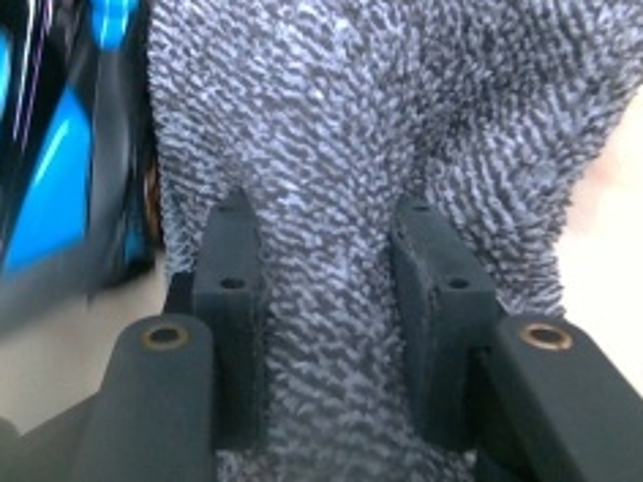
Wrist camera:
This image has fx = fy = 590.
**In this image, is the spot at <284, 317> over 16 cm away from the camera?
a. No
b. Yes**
a

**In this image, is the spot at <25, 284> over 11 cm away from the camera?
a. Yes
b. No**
b

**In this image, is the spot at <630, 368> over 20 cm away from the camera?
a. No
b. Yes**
a

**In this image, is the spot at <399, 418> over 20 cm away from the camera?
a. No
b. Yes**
a

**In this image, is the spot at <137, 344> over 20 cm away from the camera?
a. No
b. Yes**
a

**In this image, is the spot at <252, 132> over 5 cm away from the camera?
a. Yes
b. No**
a

